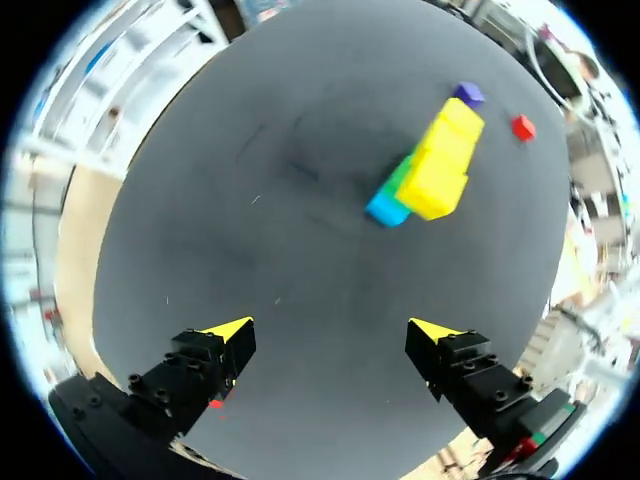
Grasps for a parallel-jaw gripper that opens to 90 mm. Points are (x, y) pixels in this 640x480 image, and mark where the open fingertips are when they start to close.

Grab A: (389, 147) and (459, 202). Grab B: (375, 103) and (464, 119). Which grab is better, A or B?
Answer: A

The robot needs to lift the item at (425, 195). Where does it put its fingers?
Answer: [[404, 123], [461, 203]]

